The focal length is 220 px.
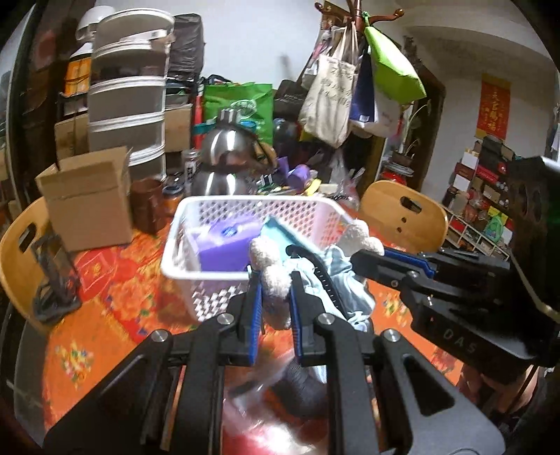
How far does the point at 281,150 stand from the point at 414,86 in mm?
798

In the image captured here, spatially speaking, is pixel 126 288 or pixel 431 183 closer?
pixel 126 288

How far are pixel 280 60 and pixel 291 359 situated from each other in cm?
158.0

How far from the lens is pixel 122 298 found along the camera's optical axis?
0.288 metres

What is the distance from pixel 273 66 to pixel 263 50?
13.9cm

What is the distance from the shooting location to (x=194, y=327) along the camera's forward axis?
0.280 m

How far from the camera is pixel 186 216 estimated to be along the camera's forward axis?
359 mm

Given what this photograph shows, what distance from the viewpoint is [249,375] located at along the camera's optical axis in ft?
0.736

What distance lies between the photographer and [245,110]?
97.1cm

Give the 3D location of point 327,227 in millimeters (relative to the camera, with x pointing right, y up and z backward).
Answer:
(110, -11, -439)

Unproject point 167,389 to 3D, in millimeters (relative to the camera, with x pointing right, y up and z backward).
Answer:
(-38, -59, -52)

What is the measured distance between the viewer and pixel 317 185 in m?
0.730

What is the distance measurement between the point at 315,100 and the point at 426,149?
2607mm

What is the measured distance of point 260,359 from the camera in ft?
0.828

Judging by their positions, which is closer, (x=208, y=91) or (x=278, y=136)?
(x=208, y=91)

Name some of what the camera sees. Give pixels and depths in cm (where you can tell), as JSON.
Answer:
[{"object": "brown jar", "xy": [149, 203], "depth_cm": 41.7}, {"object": "cardboard box", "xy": [88, 203]}, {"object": "white perforated basket", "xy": [217, 298], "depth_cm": 24.8}, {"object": "steel kettle", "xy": [221, 158], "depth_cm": 43.1}, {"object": "coat rack", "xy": [357, 17]}, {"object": "purple pack", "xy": [224, 249], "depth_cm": 30.0}]

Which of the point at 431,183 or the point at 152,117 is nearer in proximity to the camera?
the point at 152,117

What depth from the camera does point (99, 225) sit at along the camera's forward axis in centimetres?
34.7
